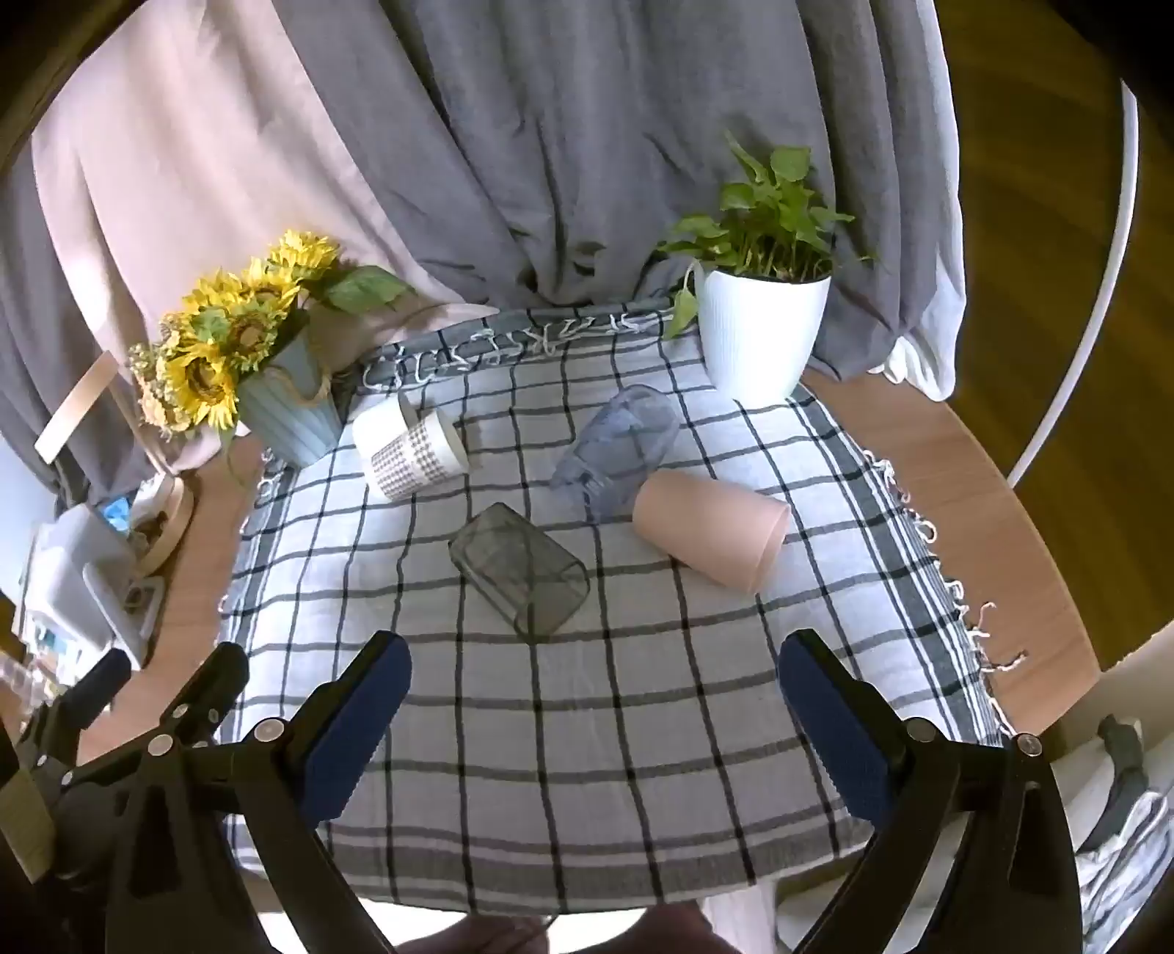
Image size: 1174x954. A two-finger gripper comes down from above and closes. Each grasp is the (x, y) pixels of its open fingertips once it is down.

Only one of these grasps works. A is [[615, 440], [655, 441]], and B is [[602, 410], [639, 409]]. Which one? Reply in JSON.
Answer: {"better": "B", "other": "misses"}

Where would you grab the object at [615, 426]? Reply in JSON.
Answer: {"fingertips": [[579, 419], [629, 438]]}

